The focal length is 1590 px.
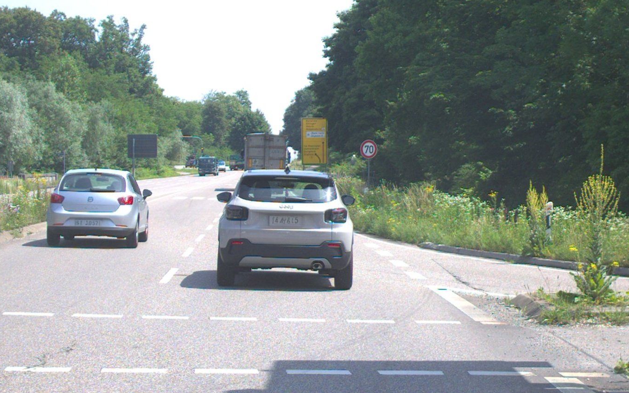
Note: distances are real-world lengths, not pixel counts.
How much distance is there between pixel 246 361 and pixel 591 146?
34659mm

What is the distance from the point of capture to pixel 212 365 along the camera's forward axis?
12.8 m

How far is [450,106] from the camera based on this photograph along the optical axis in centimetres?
4982

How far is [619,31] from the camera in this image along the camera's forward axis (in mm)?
37348

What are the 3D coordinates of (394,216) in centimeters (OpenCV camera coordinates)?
(187, 47, 3741)

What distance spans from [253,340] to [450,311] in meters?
4.15

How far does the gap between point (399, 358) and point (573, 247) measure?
50.6ft

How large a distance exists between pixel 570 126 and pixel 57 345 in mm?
38093

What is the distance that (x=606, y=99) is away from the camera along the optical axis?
42.0 meters

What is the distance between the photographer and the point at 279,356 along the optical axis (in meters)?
13.5

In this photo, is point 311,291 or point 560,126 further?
point 560,126

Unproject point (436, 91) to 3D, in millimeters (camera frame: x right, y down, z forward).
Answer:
(4162, -3544, 54024)

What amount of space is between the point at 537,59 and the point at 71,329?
29613mm

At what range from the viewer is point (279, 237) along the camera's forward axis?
19.6m

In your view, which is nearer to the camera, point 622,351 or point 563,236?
point 622,351

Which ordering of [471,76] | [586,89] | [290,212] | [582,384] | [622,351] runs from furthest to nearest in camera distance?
[471,76], [586,89], [290,212], [622,351], [582,384]

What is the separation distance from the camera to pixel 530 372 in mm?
12777

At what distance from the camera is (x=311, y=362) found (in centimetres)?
1316

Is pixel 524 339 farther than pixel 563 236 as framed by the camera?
No

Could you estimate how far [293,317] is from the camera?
1709 centimetres

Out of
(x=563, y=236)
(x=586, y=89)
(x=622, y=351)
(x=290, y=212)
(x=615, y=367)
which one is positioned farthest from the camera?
(x=586, y=89)

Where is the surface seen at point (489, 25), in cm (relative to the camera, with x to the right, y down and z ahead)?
(570, -553, 5166)

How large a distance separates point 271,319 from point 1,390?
5.98 m
